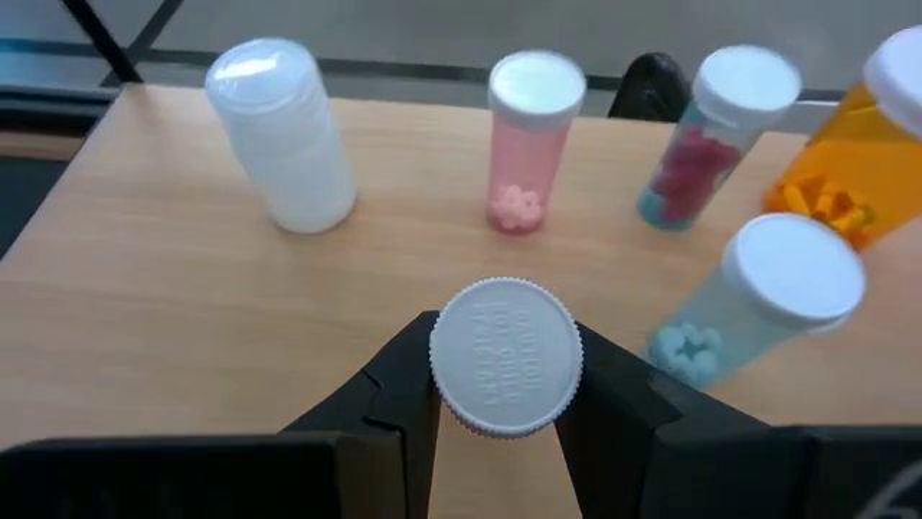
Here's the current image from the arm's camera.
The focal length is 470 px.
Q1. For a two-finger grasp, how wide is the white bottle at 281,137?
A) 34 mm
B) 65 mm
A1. A

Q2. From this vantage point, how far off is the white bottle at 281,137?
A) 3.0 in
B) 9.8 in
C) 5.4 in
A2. C

